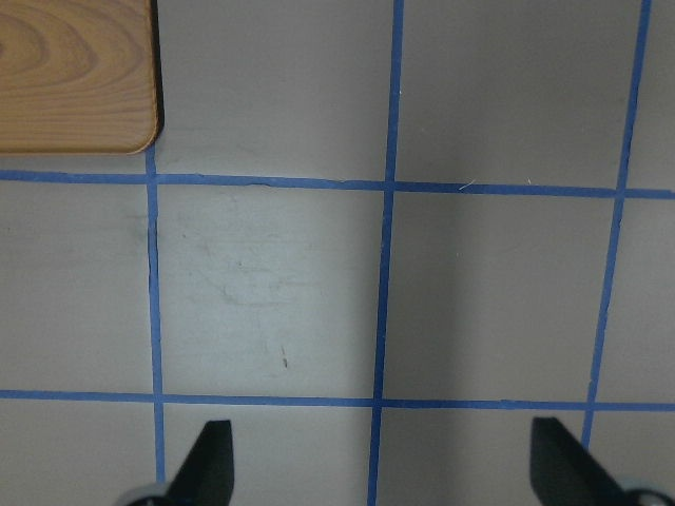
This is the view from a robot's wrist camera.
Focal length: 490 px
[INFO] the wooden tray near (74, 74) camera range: 47.0 centimetres
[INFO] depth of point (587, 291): 52.4 centimetres
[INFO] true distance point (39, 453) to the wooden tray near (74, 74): 41.2 centimetres
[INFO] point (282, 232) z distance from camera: 50.5 centimetres
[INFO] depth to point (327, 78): 47.9 centimetres
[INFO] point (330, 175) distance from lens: 49.6 centimetres
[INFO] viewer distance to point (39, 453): 54.3 centimetres
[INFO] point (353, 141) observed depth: 49.0 centimetres
